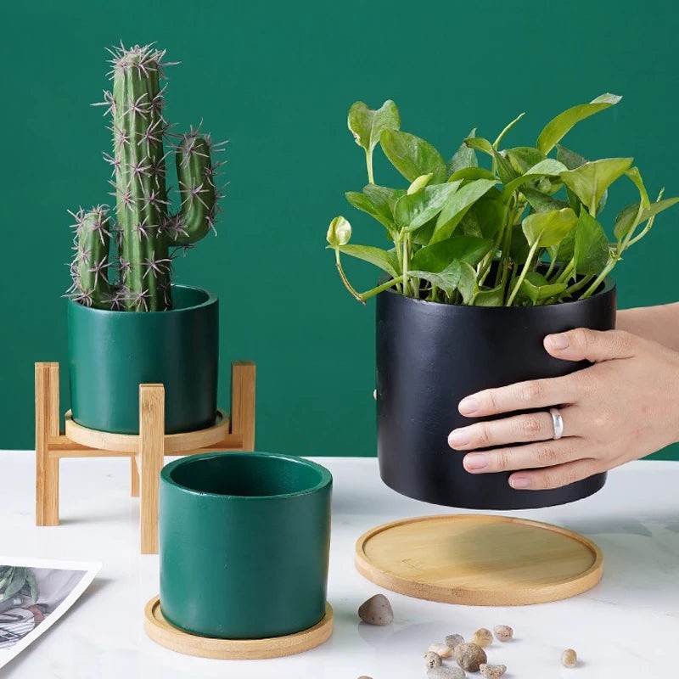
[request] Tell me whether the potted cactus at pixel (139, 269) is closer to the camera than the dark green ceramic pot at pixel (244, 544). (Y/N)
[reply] N
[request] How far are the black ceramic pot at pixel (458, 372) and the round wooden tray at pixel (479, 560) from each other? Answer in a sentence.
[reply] The actual distance between the black ceramic pot at pixel (458, 372) and the round wooden tray at pixel (479, 560) is close to 153 mm.
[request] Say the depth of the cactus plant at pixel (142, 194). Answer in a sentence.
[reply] The cactus plant at pixel (142, 194) appears at a camera distance of 1193 mm.
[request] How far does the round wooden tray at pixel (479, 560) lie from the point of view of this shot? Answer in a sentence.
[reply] As far as I can tell, the round wooden tray at pixel (479, 560) is 1142 mm from the camera.
